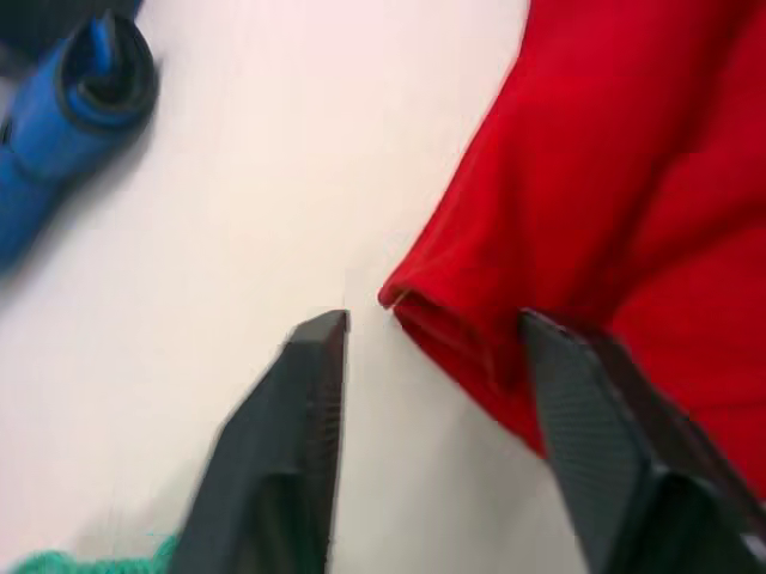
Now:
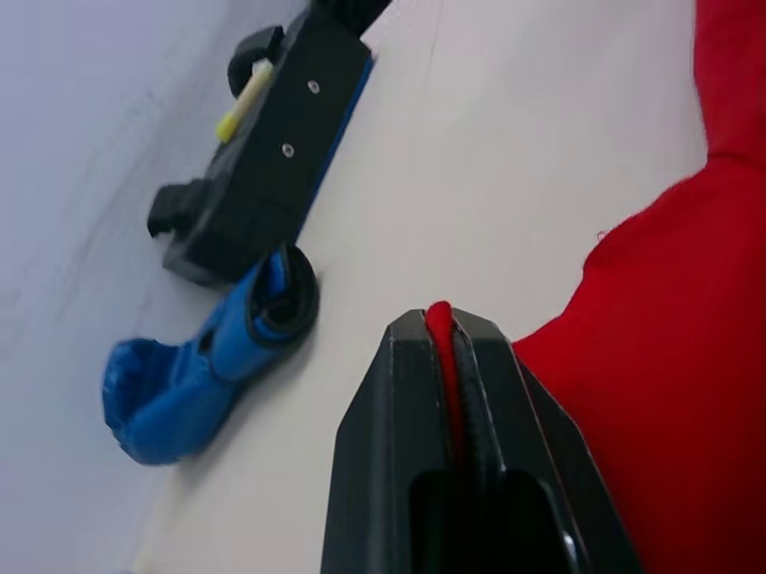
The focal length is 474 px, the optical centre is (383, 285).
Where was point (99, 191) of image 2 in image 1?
out of view
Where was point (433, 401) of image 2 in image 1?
on the gripper
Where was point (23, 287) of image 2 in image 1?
out of view
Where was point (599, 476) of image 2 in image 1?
on the gripper
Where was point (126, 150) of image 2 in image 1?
out of view
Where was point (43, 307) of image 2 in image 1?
out of view
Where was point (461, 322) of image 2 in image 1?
on the gripper
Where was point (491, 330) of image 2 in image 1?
on the gripper
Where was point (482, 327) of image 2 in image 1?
on the gripper
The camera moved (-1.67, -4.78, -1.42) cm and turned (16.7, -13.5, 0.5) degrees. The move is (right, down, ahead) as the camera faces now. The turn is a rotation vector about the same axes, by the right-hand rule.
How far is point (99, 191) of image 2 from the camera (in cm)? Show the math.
In image 1: out of view, so can't triangulate
Depth ~ 51.4 cm
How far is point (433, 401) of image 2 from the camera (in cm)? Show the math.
In image 1: it moves with the camera, so can't triangulate
Depth ~ 6.3 cm
